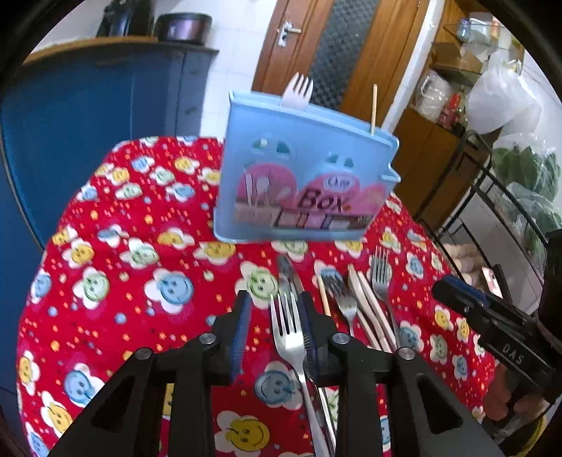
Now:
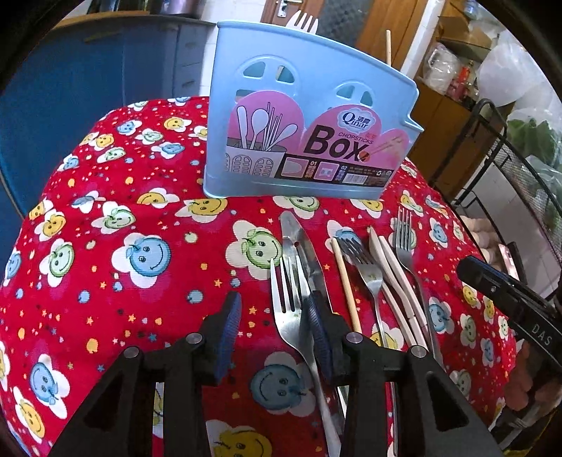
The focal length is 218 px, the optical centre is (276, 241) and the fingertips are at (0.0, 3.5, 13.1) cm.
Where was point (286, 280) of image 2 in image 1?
[283, 308]
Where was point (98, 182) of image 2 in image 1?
[120, 218]
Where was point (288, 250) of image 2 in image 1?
[284, 286]
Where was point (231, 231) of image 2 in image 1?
[239, 271]
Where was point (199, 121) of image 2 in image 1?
[206, 163]
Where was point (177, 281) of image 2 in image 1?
[198, 308]
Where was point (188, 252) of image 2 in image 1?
[206, 287]
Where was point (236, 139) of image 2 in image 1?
[243, 198]
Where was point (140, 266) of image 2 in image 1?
[169, 296]
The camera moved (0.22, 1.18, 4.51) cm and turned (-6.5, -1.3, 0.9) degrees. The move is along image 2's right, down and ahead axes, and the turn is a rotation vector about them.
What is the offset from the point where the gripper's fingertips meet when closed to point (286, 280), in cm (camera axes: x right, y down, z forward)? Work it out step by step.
Same point in image 1: (283, 308)
Lens distortion: small
Without the rotation = (283, 308) rotated by (6.5, 1.3, -0.9) degrees = (289, 282)
Disparity in x = 289 - 286 = 3 px, too small to triangulate
Depth ~ 13.3 cm
Right of the camera = (x - centre x) * depth / focal length = (286 - 276) * 13.3 / 218 = 0.6 cm
Down from the camera = (y - centre y) * depth / focal length = (280 - 241) * 13.3 / 218 = 2.4 cm
Offset = (right, down, depth) - fingertips = (0.6, 2.4, 13.3) - (0.0, 3.5, 13.1) = (0.6, -1.1, 0.2) cm
If I closed now, would that point be between the fingertips? maybe
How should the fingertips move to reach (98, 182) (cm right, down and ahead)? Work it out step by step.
Same point in image 1: (120, 218)
Lens distortion: too large to triangulate
Depth ~ 15.6 cm
Right of the camera ~ -17.7 cm
Down from the camera ~ -5.8 cm
Offset = (right, down, depth) - fingertips = (-17.7, -5.8, 15.6) - (0.0, 3.5, 13.1) = (-17.7, -9.3, 2.5) cm
If I closed now, would that point be between the fingertips? no
